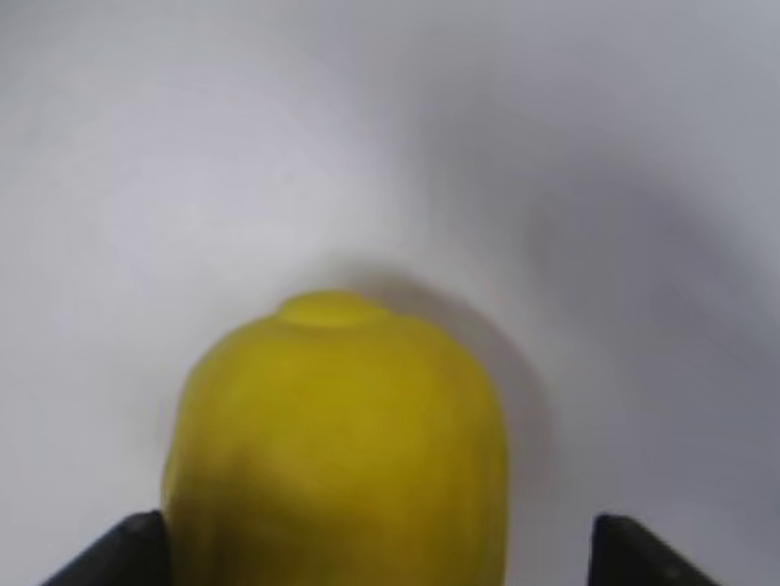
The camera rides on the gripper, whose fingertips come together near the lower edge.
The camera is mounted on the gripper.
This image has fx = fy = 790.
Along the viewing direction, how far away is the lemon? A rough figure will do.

~11 cm

